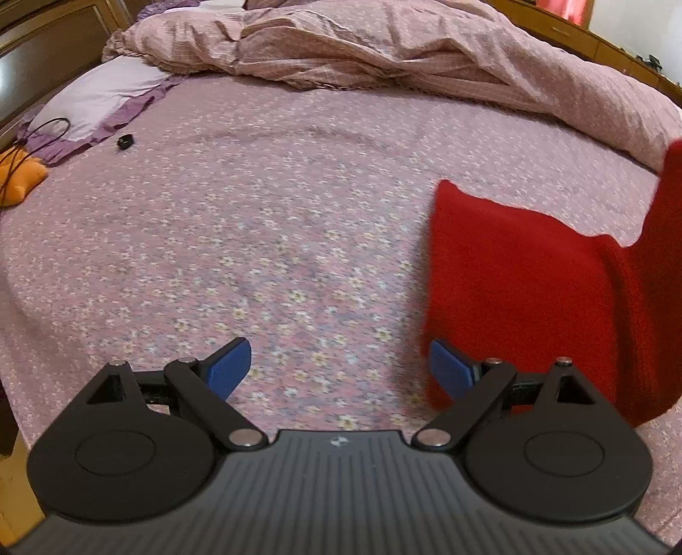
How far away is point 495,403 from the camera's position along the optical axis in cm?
7.4

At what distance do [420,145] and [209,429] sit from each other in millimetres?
422

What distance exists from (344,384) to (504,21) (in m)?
1.111

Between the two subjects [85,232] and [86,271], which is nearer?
[86,271]

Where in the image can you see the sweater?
(519, 290)

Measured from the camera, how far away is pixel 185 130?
42.1 cm

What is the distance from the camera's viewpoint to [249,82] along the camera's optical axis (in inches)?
21.75

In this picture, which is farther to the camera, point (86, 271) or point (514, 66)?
point (514, 66)

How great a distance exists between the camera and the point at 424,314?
0.240 meters

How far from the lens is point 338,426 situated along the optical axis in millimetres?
185

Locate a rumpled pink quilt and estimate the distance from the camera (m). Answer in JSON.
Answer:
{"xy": [383, 46], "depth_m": 0.483}

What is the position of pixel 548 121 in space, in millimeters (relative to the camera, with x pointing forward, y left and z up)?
(516, -439, 311)

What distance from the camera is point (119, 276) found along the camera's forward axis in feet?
0.800

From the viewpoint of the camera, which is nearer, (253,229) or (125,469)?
(125,469)

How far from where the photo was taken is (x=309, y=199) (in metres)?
0.316

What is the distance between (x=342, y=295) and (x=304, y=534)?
0.210m

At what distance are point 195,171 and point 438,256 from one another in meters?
0.293

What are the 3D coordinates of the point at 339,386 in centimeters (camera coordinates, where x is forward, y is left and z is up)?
(20.1, 0.1, -7.8)

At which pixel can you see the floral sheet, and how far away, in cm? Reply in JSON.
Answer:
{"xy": [256, 239], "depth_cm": 27.8}

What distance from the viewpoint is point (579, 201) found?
14.00 inches
